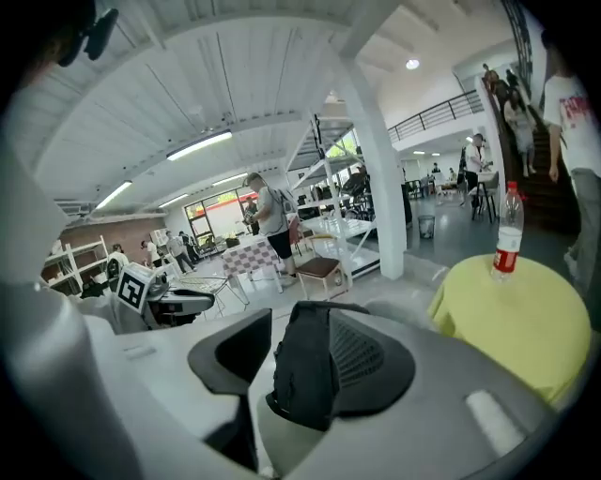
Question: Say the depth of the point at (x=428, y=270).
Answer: Close to 44.1 in.

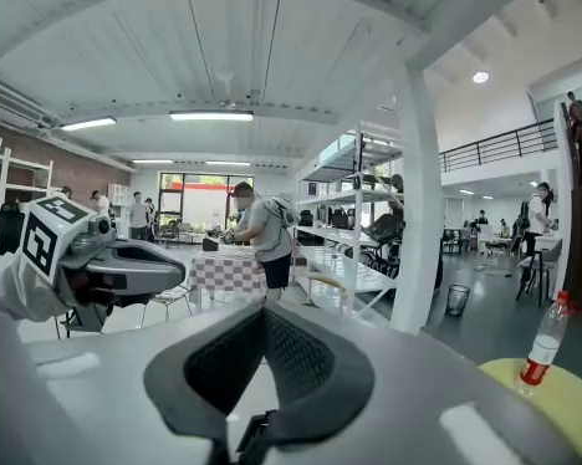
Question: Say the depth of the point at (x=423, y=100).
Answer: Close to 47.5 in.

